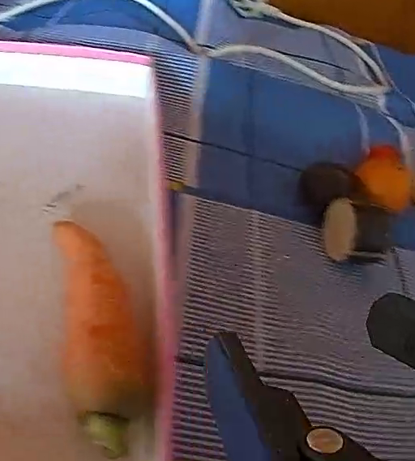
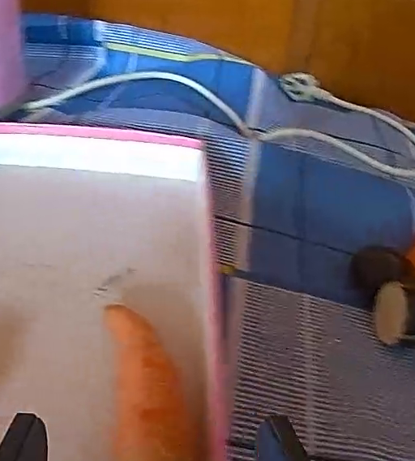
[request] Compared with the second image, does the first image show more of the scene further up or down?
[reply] down
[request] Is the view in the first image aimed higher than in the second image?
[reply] no
